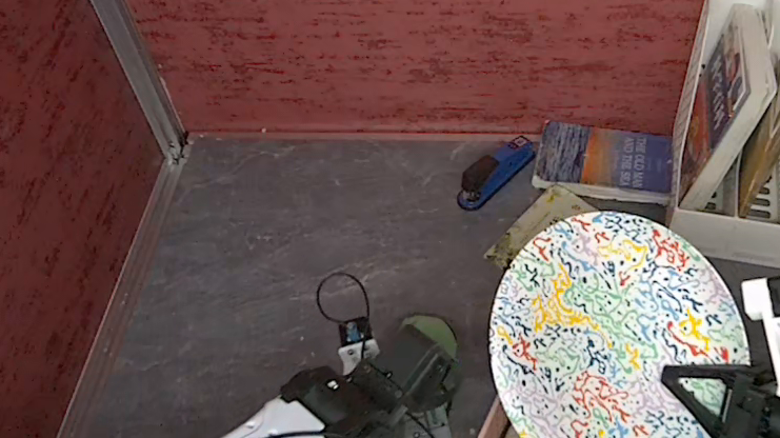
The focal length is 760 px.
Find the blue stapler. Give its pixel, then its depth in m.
(492, 174), 1.136 m
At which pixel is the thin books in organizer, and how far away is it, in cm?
(739, 77), 97.6 cm
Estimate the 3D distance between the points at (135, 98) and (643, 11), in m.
0.774
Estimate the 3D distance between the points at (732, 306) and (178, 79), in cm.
93.4
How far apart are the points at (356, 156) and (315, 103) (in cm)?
10.7
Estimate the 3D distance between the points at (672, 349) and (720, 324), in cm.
4.9
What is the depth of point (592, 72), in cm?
117.1
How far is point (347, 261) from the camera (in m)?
1.082
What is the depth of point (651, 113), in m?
1.233
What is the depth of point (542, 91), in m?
1.195
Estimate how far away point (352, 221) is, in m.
1.114
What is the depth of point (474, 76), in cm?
117.2
